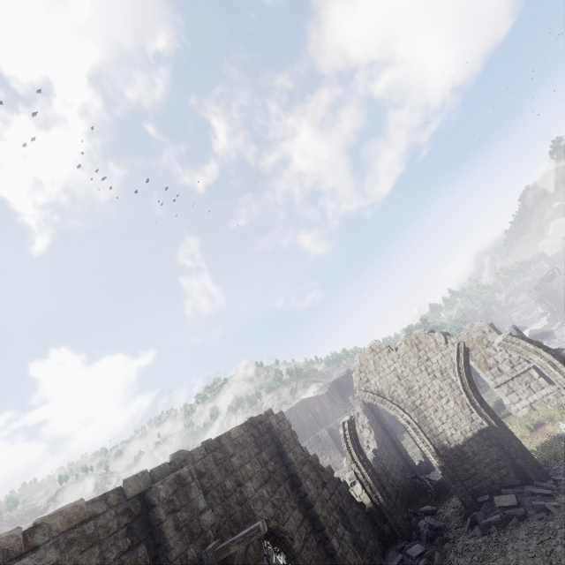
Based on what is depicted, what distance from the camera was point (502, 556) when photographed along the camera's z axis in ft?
28.4

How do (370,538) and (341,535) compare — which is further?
(370,538)

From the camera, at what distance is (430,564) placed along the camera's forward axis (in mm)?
10203

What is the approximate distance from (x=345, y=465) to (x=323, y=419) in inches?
1793

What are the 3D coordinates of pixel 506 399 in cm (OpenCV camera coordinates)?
(1594, 833, 2012)

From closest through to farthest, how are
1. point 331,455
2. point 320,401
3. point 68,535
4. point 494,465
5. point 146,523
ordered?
1. point 68,535
2. point 146,523
3. point 494,465
4. point 331,455
5. point 320,401

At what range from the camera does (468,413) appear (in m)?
12.0

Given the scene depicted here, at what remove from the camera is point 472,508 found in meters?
11.4

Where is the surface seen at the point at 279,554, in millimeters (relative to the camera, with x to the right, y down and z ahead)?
(-94, 8247, 8555)

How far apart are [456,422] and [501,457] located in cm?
183

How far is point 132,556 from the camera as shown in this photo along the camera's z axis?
5.64 meters

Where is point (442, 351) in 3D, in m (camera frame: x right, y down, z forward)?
(7.28, 3.15, 12.83)

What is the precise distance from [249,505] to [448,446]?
352 inches

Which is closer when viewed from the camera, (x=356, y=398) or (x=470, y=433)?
(x=470, y=433)

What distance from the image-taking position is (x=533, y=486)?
10.5 m

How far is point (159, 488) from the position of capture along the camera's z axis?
6504 mm

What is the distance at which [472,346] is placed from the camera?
20938 millimetres

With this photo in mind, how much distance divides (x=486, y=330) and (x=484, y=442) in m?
11.6

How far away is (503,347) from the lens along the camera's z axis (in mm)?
12000

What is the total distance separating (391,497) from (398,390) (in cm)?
480

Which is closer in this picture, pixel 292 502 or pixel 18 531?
pixel 18 531

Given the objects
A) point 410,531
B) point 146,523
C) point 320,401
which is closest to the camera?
point 146,523

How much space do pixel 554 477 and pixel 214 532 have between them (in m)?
12.7
